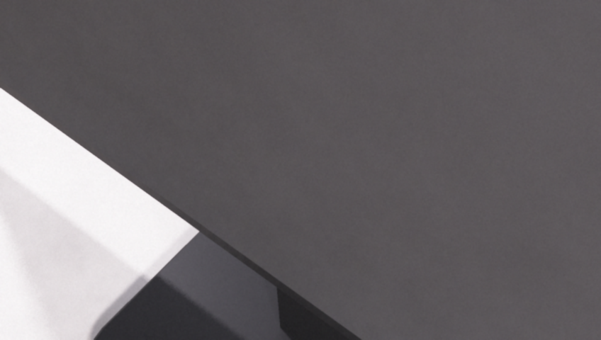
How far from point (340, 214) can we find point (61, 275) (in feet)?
0.897

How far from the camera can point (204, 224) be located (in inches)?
25.02

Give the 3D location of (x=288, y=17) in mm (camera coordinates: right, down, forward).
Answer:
(-5, -56, 436)

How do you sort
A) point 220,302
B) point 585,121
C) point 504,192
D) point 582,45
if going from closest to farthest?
point 582,45
point 585,121
point 504,192
point 220,302

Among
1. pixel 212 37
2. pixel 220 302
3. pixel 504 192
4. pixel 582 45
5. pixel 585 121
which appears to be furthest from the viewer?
pixel 220 302

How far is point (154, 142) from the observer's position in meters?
0.604

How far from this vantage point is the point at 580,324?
445 millimetres

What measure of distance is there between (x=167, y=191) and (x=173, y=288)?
0.095 metres

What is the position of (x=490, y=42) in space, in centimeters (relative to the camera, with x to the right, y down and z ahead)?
(5.8, -3.9, 36.6)

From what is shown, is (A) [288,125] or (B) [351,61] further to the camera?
(A) [288,125]

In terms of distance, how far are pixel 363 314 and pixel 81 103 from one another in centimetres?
19.1

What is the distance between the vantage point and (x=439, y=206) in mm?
456

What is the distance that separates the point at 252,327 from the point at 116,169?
0.122 meters

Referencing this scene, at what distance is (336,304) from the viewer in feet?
1.929

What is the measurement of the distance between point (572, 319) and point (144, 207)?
372 millimetres

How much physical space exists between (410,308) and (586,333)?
0.345 feet

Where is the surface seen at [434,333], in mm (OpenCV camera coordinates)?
(60, 74, 536)

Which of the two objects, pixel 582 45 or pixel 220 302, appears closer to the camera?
pixel 582 45

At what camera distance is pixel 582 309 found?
43.7cm

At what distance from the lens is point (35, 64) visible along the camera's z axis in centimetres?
64.2

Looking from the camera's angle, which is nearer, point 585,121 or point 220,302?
point 585,121

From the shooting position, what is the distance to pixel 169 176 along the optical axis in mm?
621

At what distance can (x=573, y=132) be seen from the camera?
36.9 cm
